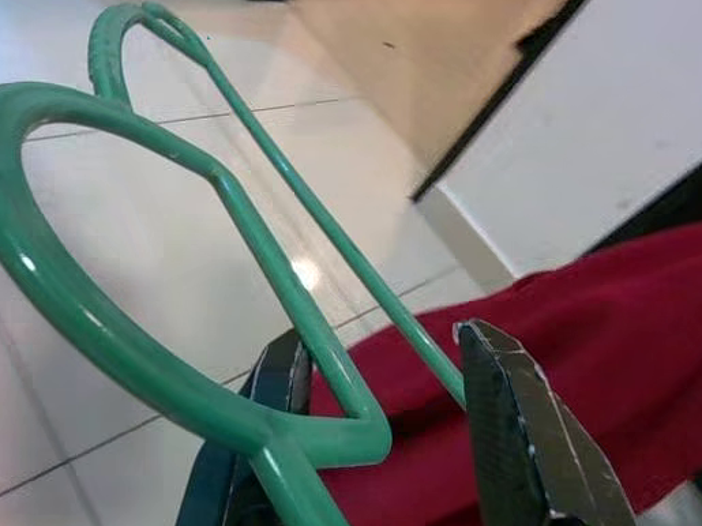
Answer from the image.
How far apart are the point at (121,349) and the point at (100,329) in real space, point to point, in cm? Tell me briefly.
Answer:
Measured in 3D, the distance from the point at (121,349) to the point at (100,329) is 0.4 centimeters.
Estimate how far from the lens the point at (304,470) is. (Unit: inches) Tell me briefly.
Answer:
Looking through the camera, the point at (304,470) is about 2.6 inches away.
